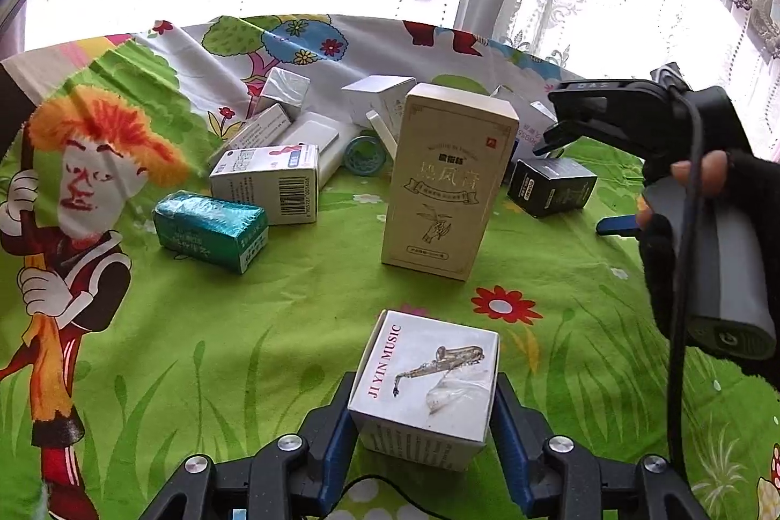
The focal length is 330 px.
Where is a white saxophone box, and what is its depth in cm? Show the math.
Pixel: (429, 383)
Endpoints: (356, 376), (492, 405)
Size in pixels = sqrt((492 - 356)^2 + (405 - 376)^2) = 139 px
Actual size ≈ 3.7 cm
Distance = focal length * actual size / size in pixels = 330 * 3.7 / 139 = 8.8 cm
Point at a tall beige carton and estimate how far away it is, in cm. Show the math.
Pixel: (448, 179)
Endpoints: (393, 170), (497, 194)
Size in pixels = sqrt((497 - 393)^2 + (194 - 170)^2) = 107 px
Actual size ≈ 5.1 cm
Distance = focal length * actual size / size in pixels = 330 * 5.1 / 107 = 15.7 cm
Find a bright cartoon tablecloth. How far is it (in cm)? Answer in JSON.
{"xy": [161, 351], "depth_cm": 11.7}
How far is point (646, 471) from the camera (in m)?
0.06
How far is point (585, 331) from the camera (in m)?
0.18
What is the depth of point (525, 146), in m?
0.28
